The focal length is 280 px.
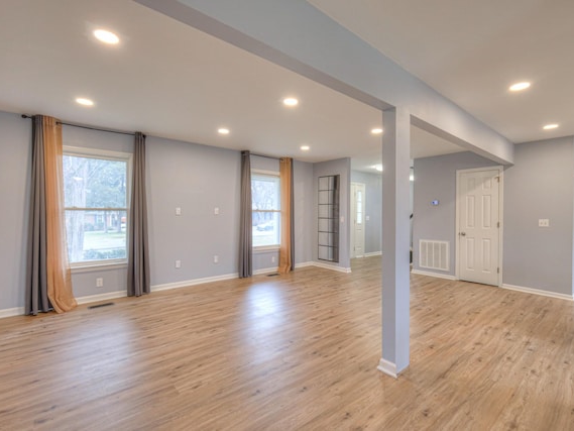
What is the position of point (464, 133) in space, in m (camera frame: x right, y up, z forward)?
(2.15, 0.99, 3.31)

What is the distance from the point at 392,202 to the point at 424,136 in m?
2.69

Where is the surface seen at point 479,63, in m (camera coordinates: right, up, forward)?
(1.62, 1.28, 2.29)

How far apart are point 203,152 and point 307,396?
4.60 m

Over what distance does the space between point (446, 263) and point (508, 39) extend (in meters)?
4.78

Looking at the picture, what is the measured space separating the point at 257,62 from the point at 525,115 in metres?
3.46

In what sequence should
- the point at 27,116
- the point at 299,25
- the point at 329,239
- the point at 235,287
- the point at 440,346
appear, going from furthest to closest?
the point at 329,239 > the point at 235,287 > the point at 27,116 > the point at 440,346 > the point at 299,25

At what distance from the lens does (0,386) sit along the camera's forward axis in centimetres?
230

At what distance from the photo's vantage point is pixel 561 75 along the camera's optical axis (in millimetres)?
2440

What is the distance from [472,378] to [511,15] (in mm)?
2699

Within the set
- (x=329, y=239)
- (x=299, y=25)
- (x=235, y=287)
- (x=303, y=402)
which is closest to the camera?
(x=299, y=25)

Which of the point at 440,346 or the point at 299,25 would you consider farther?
the point at 440,346

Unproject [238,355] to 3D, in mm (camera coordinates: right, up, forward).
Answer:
(-459, -1350, 2720)

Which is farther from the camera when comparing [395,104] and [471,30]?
[395,104]

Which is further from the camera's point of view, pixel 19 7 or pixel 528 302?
pixel 528 302

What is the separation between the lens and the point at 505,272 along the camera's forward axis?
16.4 ft

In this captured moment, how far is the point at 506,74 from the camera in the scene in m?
2.46

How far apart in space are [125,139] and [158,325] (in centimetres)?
305

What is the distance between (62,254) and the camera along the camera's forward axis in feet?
13.4

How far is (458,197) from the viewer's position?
5.60 m

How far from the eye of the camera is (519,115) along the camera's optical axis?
3.47m

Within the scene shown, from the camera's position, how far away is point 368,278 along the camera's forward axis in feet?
19.5

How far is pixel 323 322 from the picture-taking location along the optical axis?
3.51 m
